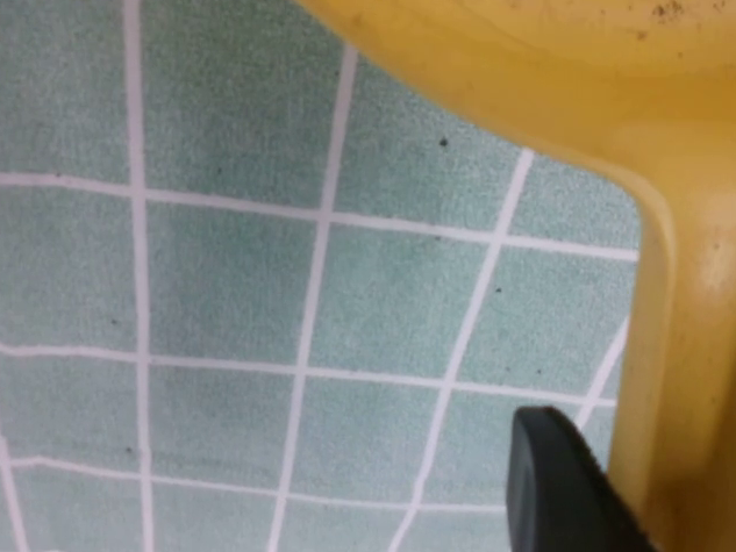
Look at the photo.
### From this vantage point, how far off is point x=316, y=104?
About 141 mm

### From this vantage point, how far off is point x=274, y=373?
About 187 mm

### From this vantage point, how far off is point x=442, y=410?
About 197 mm

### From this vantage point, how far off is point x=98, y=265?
About 164 mm

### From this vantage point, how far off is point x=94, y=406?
About 192 mm

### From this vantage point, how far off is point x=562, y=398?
About 195 mm

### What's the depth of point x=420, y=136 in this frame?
About 146 mm

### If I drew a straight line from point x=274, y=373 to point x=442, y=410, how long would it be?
About 48 mm

